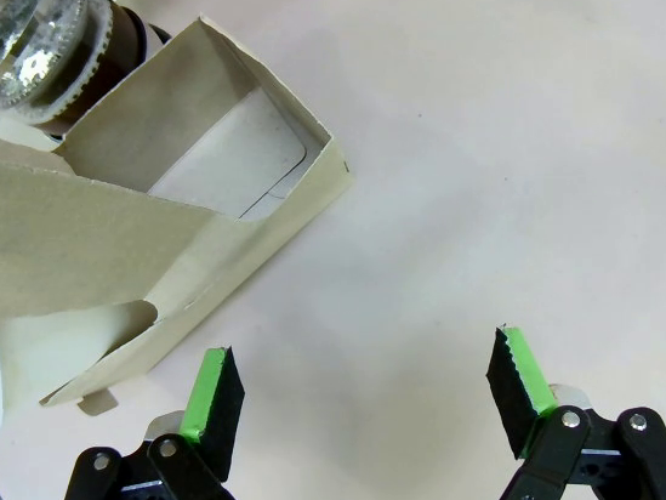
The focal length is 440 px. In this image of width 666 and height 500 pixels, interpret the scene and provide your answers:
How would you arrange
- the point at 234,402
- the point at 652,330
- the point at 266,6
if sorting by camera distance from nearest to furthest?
the point at 234,402 < the point at 652,330 < the point at 266,6

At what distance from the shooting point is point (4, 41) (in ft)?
0.452

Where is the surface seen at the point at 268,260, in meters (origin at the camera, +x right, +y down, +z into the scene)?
(-0.036, 0.006, 0.245)

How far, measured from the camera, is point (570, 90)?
0.725 ft

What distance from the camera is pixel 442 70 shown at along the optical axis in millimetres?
233

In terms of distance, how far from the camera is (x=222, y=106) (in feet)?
0.789

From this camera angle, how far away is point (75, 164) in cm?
18.9

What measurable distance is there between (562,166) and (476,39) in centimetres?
9.0

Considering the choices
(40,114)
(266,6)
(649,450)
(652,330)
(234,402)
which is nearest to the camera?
(649,450)

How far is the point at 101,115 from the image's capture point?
17.3 cm

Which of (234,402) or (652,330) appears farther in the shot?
(652,330)

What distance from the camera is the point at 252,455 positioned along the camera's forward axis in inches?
9.55

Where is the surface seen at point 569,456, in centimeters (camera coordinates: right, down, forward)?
(4.8, 4.3, 7.4)

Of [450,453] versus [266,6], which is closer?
[450,453]

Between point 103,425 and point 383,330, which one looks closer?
point 383,330

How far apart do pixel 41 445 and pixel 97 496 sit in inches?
11.28

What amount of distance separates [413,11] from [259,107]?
0.111 m

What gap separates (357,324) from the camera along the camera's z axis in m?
0.236

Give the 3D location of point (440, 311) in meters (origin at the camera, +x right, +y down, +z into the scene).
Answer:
(0.058, 0.033, 0.229)

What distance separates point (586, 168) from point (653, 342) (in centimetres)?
11.2

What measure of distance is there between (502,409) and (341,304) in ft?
0.425

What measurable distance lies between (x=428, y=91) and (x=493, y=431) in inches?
7.68

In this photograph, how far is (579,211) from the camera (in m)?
0.219
